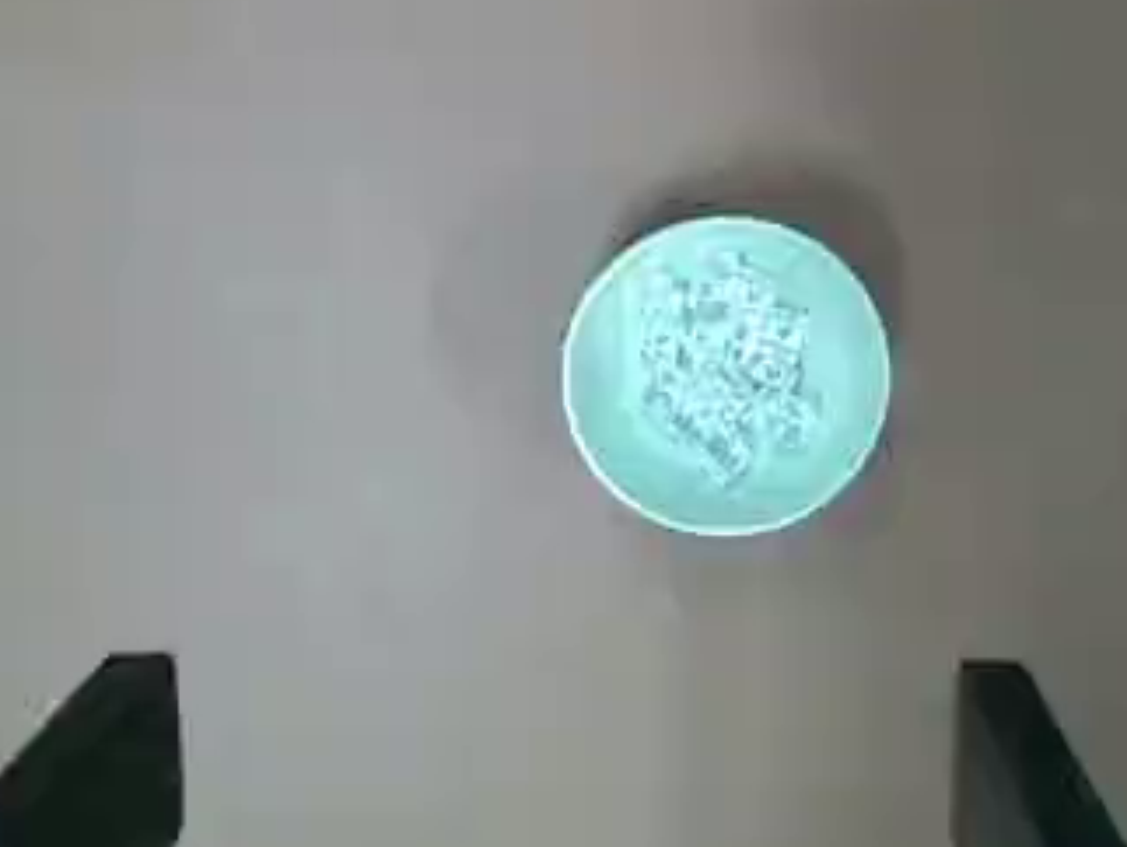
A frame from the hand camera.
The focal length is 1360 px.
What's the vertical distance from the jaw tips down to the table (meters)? 0.450
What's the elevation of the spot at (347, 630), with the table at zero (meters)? 0.000
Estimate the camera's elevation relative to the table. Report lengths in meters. 0.598
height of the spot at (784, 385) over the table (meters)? 0.016
